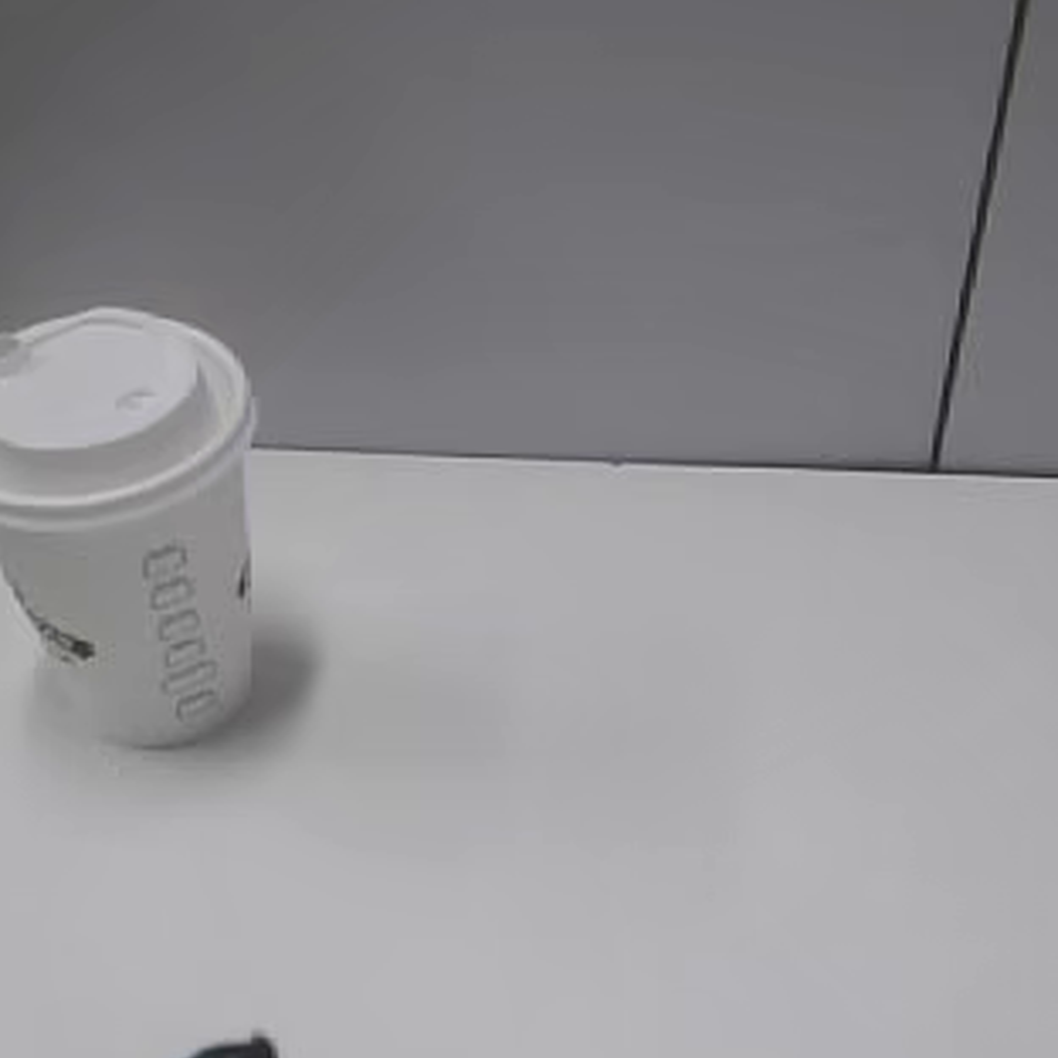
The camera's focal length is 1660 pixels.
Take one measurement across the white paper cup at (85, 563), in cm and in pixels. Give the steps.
True span ≈ 12.4 cm
Edge pixels: (82, 719), (92, 309)
Span in the image = √((92 − 82)² + (719 − 309)²) = 410 px
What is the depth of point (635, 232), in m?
0.55
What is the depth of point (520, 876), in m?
0.50
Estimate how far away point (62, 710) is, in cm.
53.3
